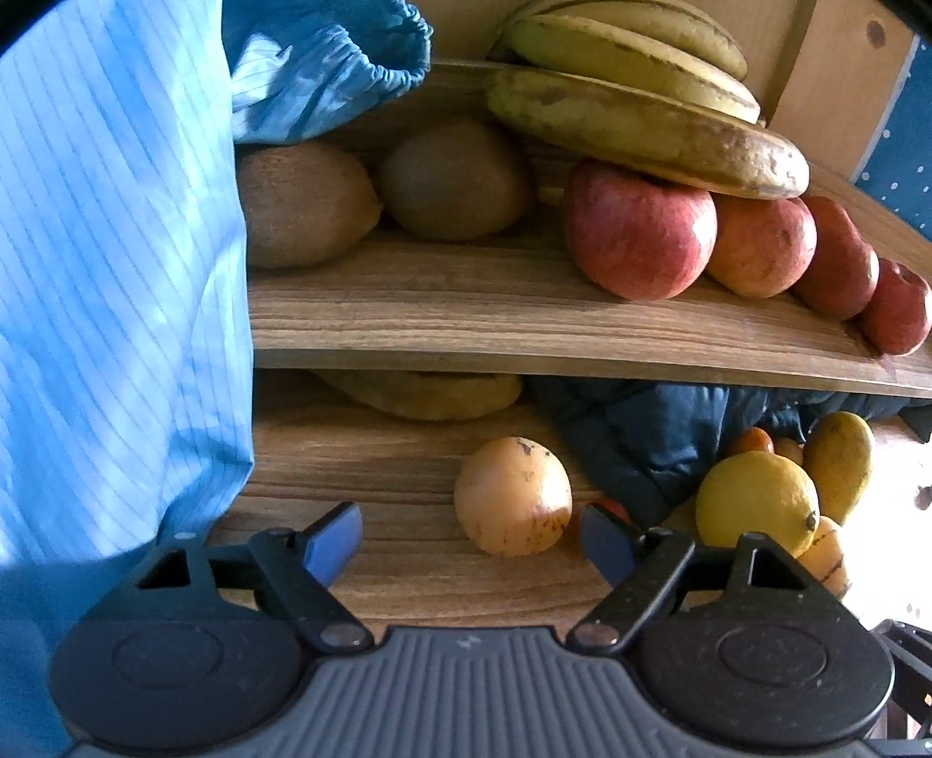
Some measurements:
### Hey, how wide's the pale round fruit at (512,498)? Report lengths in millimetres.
45

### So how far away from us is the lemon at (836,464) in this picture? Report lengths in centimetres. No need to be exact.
17

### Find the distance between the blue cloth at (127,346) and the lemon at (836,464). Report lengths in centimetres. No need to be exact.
30

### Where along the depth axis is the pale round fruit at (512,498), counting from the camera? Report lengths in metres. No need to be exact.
0.15

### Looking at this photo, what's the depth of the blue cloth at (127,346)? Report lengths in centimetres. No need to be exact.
8

